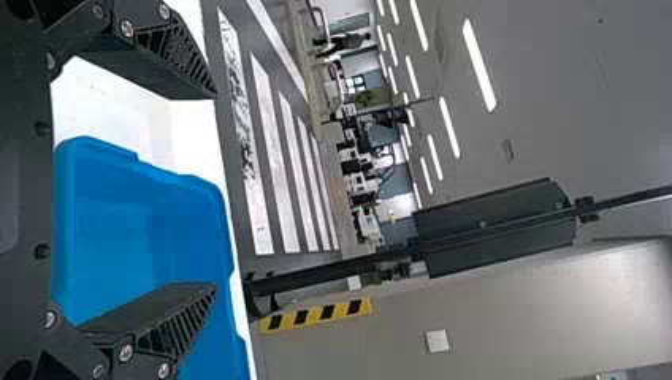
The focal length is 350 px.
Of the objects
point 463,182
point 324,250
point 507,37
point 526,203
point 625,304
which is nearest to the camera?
point 526,203

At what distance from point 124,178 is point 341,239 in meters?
6.852

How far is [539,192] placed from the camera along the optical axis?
5.424 ft

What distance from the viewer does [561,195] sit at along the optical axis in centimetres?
161.8

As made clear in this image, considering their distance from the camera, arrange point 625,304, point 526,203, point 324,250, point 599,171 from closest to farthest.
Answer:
point 526,203, point 625,304, point 599,171, point 324,250

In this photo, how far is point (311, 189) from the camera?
17.408ft

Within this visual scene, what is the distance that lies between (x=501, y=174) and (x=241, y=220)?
3694mm

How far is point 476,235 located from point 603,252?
3.843ft

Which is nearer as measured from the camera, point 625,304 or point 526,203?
point 526,203

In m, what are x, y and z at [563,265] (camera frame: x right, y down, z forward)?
(1.399, 0.485, 2.153)

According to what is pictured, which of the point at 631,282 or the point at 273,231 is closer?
the point at 631,282

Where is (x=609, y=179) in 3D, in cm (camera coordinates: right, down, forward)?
(200.6, -6.6, 255.3)

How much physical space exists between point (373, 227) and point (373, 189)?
1168mm

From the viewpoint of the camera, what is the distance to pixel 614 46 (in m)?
2.219

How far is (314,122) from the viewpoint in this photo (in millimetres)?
7058

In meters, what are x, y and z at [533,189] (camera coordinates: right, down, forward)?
(0.938, 0.004, 1.674)

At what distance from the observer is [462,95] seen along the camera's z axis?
5689 mm

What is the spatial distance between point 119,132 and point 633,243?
2.765 meters

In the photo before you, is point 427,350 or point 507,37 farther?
point 507,37

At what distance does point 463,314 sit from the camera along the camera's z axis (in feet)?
7.240

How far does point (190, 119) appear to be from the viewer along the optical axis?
59.4cm

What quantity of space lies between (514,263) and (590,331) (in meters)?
0.559

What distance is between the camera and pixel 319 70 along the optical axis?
7.837 metres
